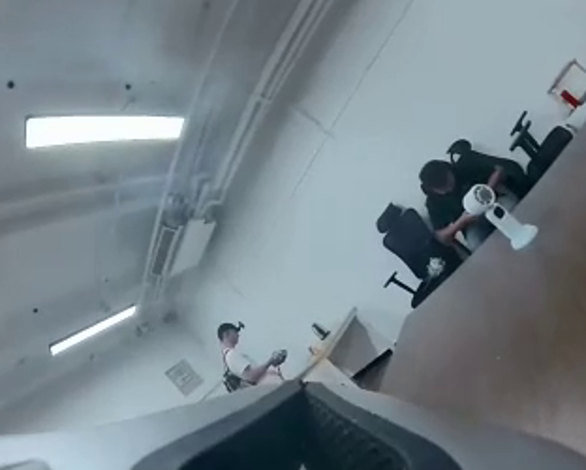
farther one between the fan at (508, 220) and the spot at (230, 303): the spot at (230, 303)
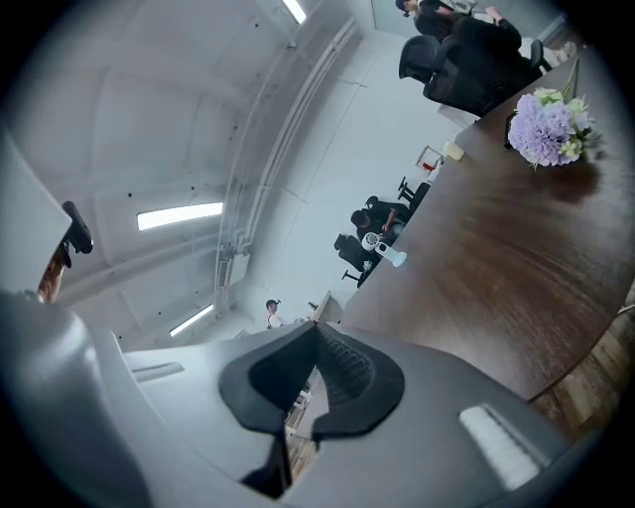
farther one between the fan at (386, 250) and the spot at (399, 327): the fan at (386, 250)
